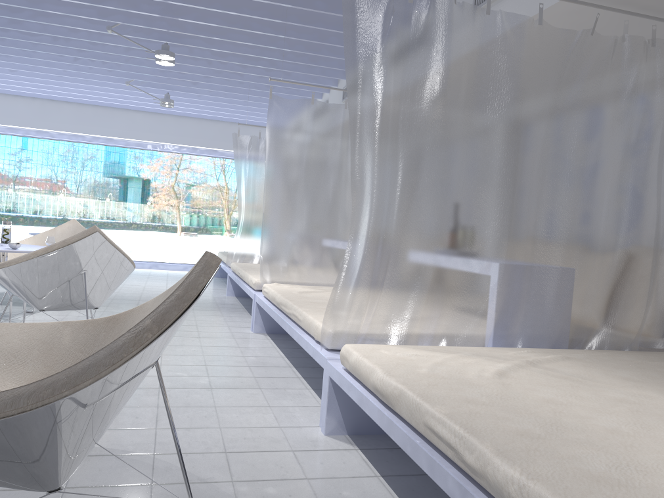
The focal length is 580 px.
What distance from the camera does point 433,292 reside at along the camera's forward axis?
8.28 ft

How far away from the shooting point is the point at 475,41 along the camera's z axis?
256 cm

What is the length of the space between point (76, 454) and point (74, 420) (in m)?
0.15

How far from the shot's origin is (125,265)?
376 cm

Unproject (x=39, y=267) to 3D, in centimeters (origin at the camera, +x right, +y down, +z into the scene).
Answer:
(-170, 11, 339)

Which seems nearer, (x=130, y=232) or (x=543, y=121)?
(x=543, y=121)

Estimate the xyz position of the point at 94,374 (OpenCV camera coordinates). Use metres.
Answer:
(-0.46, 0.24, 1.13)

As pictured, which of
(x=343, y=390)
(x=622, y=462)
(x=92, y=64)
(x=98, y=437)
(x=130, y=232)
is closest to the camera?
(x=622, y=462)

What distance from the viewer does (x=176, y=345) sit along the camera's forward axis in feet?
12.7

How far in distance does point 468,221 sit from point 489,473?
1541mm

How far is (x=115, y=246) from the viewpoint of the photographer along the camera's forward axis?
3.58m

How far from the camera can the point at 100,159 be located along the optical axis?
10523 mm

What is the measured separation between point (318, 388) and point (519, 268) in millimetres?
1209

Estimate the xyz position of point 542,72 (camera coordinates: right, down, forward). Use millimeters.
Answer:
(952, -799, 2640)

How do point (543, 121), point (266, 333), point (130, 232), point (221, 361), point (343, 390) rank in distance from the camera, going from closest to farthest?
point (343, 390), point (543, 121), point (221, 361), point (266, 333), point (130, 232)

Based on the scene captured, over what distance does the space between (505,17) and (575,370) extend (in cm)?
154

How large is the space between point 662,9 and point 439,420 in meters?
2.40

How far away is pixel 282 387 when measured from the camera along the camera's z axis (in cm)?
305

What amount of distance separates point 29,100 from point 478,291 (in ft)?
26.9

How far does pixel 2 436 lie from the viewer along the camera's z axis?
1.07 meters

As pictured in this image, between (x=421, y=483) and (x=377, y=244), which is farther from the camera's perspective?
(x=377, y=244)

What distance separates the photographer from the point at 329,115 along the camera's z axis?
4.66 m

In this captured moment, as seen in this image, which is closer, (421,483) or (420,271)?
(421,483)
